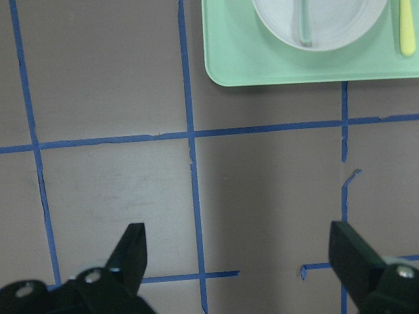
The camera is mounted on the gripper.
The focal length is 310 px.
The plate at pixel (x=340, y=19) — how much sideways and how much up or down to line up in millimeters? right 166 / up 174
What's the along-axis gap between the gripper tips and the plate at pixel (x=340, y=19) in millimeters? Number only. 336
